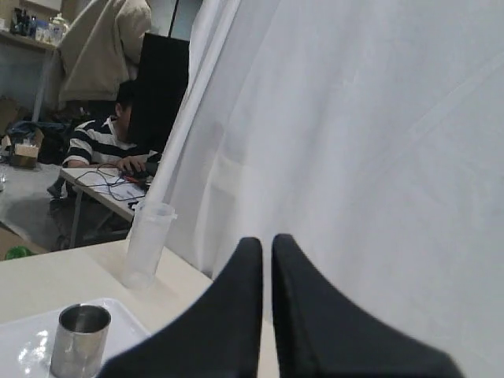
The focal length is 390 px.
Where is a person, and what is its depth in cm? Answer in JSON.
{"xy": [102, 142], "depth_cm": 191.2}
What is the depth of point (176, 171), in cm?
100.6
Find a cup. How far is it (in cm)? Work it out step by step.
Position in the image: (79, 339)
Endpoints: (55, 337), (104, 346)
Span in the image = √((104 - 55)² + (346 - 337)²) = 50 px
True span ≈ 6.8 cm
Depth = focal length · true span / span in the image = 390 · 6.8 / 50 = 53.0 cm
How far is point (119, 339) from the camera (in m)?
0.667
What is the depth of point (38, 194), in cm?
317.1
